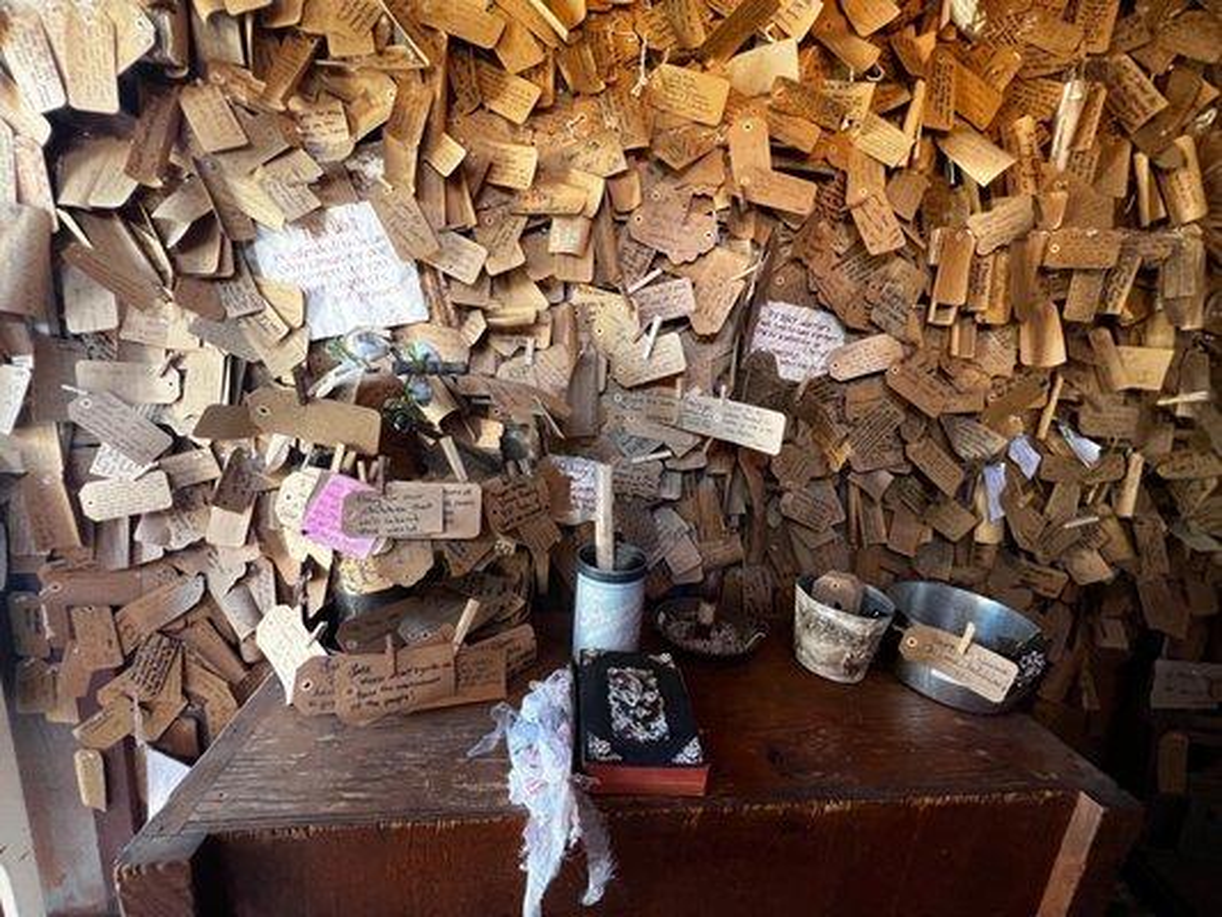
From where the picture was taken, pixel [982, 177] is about 1.18m away.
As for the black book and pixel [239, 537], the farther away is pixel [239, 537].
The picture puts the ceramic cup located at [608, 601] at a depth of 1.05m.
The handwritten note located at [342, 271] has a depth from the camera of 1.11m.
